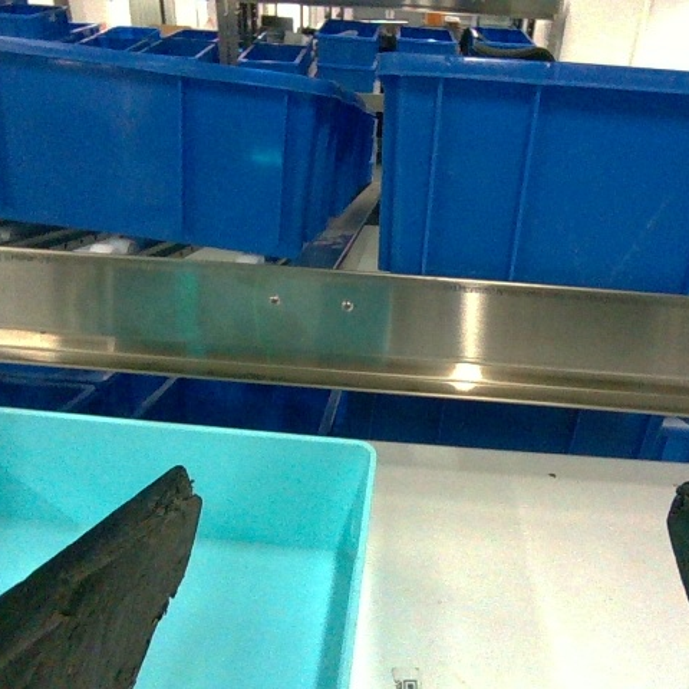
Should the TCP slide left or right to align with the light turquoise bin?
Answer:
left
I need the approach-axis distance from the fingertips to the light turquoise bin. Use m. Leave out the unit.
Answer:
0.227
